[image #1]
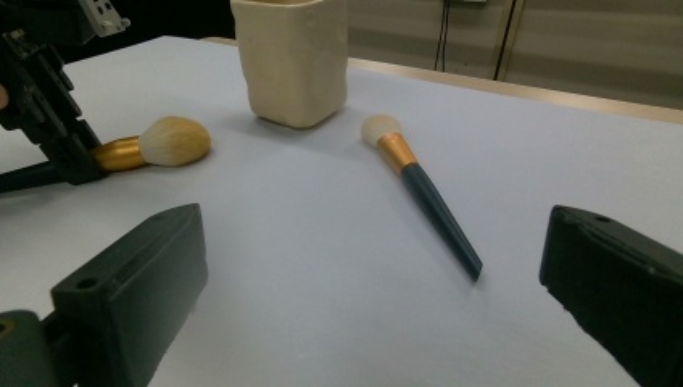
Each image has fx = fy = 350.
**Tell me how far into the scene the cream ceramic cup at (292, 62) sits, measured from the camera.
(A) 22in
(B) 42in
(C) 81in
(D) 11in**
(D) 11in

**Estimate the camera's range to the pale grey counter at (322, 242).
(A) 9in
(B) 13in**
(A) 9in

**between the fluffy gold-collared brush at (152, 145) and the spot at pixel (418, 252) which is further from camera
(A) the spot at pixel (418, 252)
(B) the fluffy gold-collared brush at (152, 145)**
(B) the fluffy gold-collared brush at (152, 145)

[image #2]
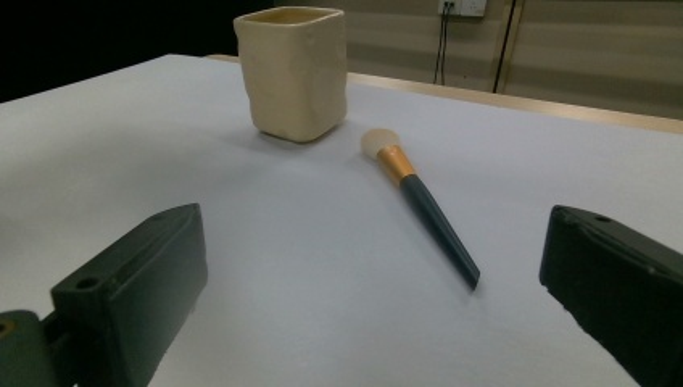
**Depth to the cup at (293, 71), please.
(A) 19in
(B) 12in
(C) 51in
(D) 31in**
(B) 12in

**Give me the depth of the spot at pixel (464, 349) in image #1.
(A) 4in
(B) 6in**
(B) 6in

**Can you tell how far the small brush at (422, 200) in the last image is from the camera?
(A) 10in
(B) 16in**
(A) 10in

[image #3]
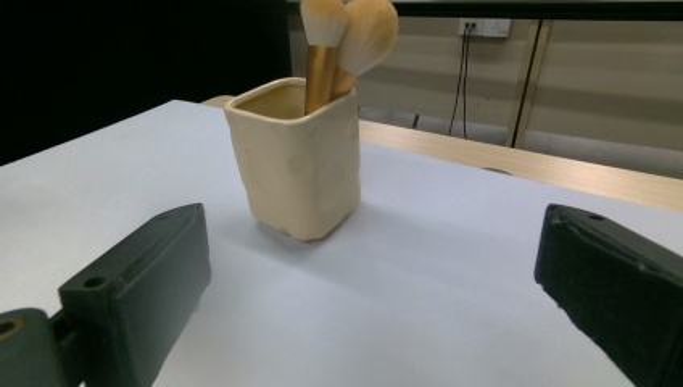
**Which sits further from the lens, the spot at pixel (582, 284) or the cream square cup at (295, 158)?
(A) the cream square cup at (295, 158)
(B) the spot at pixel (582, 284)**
(A) the cream square cup at (295, 158)

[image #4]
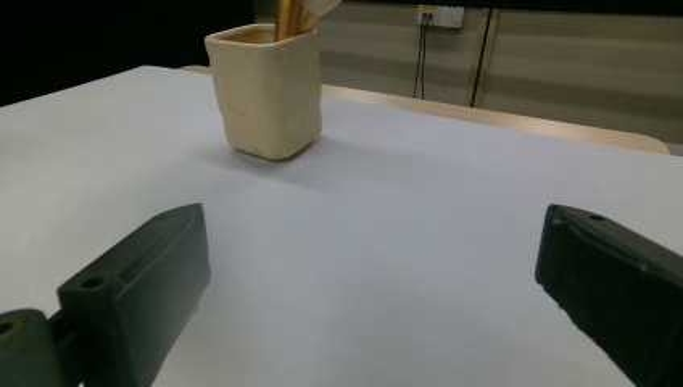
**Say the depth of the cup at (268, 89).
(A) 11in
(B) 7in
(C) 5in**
(A) 11in

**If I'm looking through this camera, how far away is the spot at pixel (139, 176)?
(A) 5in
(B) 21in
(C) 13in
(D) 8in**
(C) 13in

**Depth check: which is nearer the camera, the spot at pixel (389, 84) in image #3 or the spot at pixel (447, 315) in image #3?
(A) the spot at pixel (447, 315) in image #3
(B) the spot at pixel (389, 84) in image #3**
(A) the spot at pixel (447, 315) in image #3

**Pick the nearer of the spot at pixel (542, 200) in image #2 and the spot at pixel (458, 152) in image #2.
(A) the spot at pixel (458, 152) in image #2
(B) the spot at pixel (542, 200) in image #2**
(B) the spot at pixel (542, 200) in image #2

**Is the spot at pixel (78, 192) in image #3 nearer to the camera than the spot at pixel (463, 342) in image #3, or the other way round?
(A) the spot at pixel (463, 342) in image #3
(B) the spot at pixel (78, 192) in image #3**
(A) the spot at pixel (463, 342) in image #3

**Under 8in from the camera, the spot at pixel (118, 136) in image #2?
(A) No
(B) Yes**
(A) No

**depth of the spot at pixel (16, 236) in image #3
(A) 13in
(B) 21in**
(A) 13in

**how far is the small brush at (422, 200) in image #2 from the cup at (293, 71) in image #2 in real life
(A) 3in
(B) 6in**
(B) 6in

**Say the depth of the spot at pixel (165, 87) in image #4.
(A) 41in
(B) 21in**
(B) 21in

